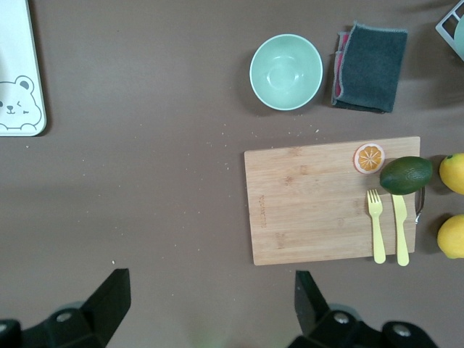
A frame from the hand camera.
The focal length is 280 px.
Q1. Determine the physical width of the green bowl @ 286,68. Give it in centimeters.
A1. 11.9 cm

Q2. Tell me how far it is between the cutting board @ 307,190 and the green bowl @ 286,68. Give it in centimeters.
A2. 22.8 cm

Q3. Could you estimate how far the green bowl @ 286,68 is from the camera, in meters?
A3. 0.493 m

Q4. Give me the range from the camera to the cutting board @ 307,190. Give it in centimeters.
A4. 54.1 cm

